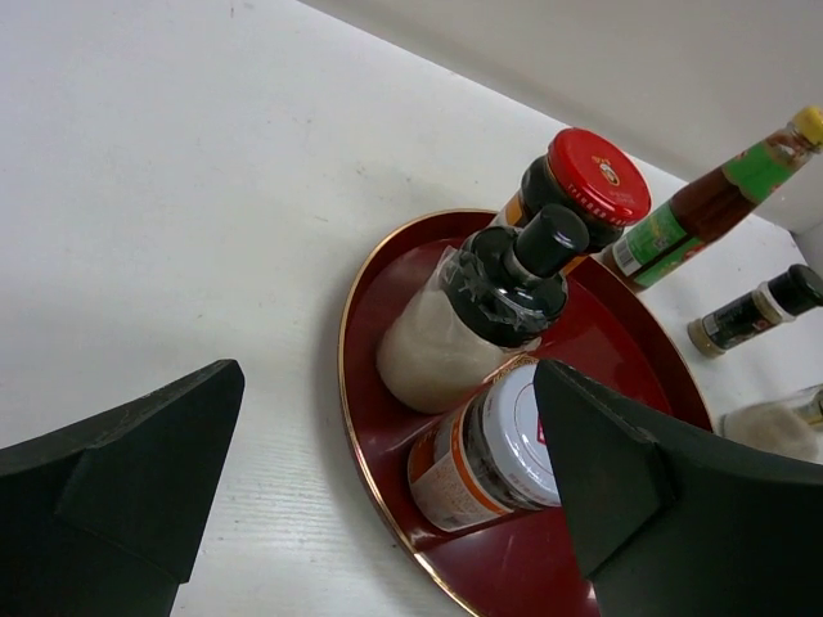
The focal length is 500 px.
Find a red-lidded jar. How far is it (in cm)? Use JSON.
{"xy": [584, 174], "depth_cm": 25.9}
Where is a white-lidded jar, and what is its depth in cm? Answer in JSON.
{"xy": [479, 465], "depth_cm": 21.8}
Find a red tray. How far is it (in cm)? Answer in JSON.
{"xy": [512, 568], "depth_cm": 27.8}
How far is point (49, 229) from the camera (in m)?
0.268
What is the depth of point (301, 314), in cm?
30.7
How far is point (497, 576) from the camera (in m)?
0.271
